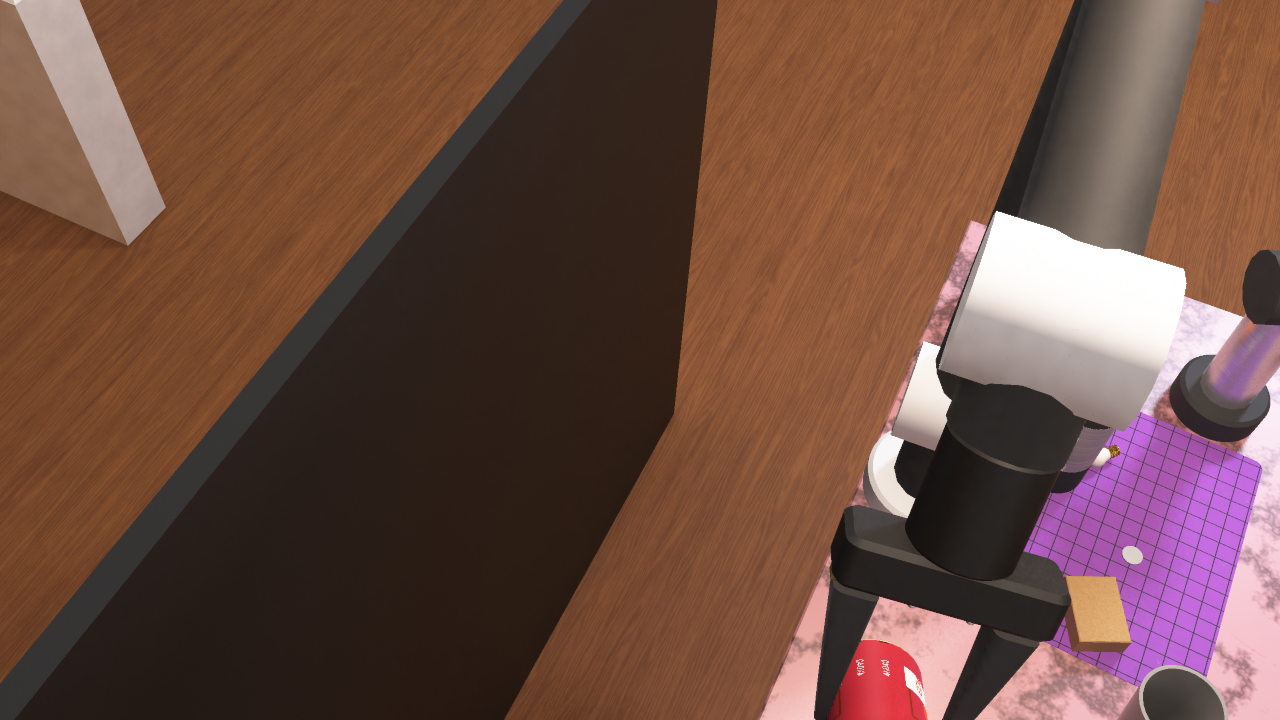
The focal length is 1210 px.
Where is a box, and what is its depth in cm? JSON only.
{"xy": [1096, 615], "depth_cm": 106.7}
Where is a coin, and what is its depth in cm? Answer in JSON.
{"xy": [1132, 555], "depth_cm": 112.6}
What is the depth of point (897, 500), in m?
1.113
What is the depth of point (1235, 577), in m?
1.119
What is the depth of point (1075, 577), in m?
1.087
